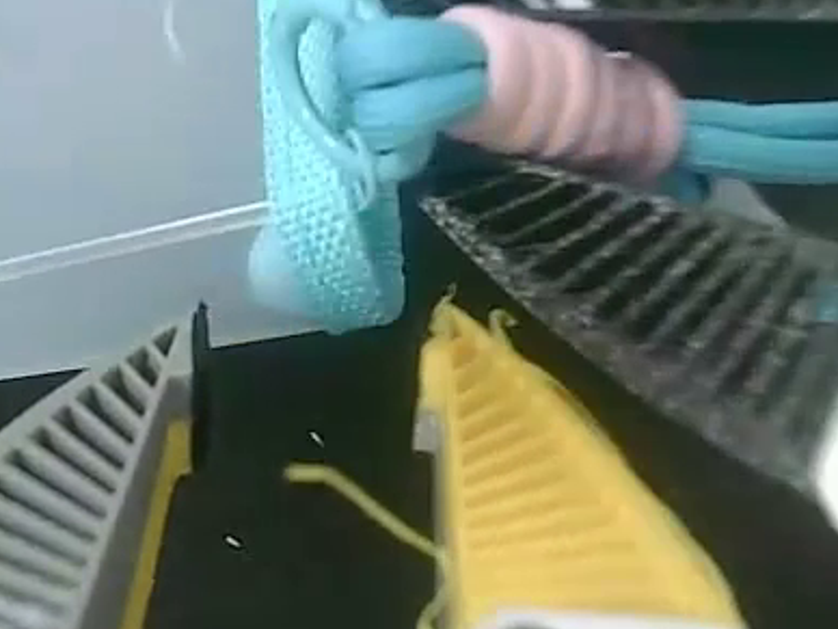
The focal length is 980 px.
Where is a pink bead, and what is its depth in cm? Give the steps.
Pixel: (575, 106)
Edges: (543, 158), (574, 32)
Apparent size = √((574 − 543)² + (158 − 32)²) = 130 px
True size ≈ 1.5 cm
Depth = focal length × true size / apparent size = 980 × 1.5 / 130 = 11.3 cm
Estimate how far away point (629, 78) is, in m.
0.118
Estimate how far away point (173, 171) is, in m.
0.192
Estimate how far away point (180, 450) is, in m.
0.095
